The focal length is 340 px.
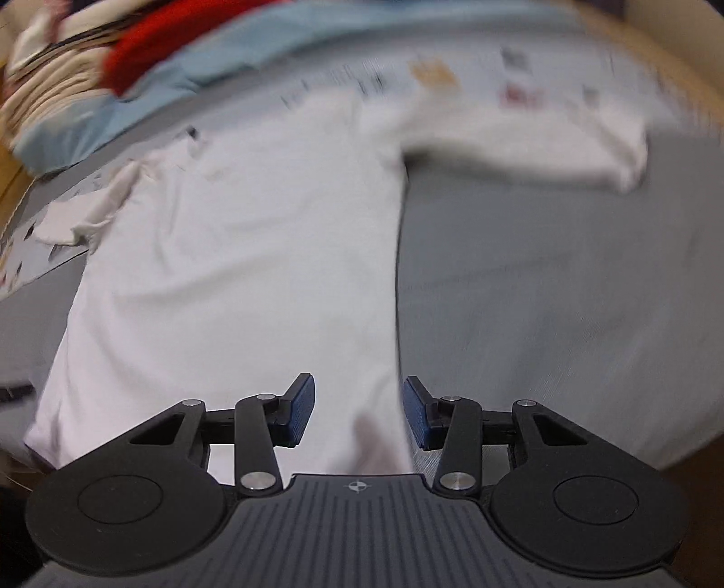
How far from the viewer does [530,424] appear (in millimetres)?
75

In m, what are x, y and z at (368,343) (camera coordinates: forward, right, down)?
(0.240, 0.007, 0.028)

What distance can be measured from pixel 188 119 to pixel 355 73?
0.351m

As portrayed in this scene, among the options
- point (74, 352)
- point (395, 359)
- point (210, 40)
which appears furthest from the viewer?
point (210, 40)

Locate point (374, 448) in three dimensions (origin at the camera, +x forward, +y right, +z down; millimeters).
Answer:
(202, 10, 91)

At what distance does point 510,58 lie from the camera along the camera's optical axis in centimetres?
44.0

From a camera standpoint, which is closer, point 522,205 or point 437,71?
point 522,205

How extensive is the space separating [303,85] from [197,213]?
315mm

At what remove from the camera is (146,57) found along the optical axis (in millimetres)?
581

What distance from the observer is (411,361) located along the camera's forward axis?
22.8 cm

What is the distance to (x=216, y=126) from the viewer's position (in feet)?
1.618

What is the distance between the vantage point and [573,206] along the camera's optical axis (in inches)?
10.37

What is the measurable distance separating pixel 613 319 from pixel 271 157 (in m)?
0.410

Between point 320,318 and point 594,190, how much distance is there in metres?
0.297

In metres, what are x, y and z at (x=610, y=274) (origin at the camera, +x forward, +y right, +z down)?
(0.223, 0.208, -0.024)

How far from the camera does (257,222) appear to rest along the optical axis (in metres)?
0.330

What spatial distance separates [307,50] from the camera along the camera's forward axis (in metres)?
0.584

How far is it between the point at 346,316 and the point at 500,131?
0.941 ft

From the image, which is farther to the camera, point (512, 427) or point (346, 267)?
point (346, 267)

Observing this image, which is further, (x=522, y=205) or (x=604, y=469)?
(x=522, y=205)

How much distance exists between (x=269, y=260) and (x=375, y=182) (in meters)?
0.130

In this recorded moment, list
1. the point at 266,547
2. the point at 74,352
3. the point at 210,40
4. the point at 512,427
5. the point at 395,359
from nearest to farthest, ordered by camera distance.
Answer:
the point at 266,547 < the point at 512,427 < the point at 395,359 < the point at 74,352 < the point at 210,40

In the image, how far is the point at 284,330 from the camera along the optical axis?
0.261 metres
